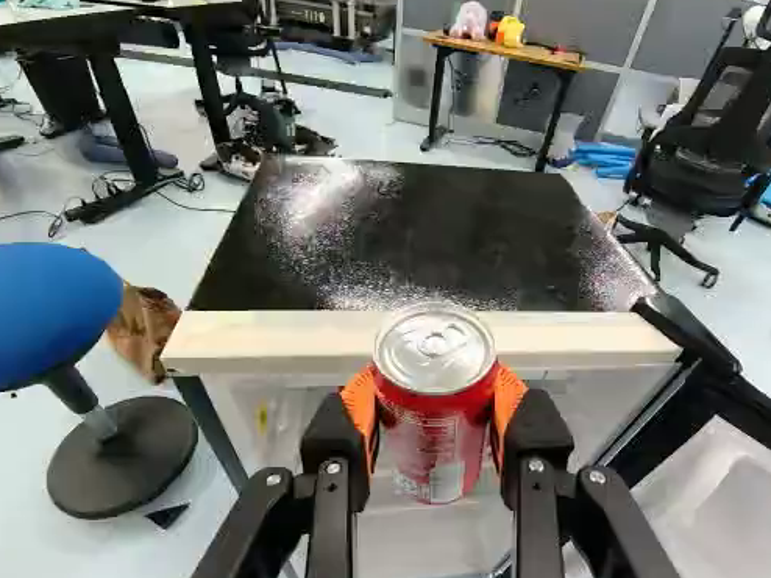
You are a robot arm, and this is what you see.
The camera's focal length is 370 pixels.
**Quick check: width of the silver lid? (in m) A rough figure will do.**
0.05 m.

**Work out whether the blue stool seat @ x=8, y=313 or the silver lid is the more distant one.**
The blue stool seat.

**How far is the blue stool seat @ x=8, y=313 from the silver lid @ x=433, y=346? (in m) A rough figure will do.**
0.72 m.

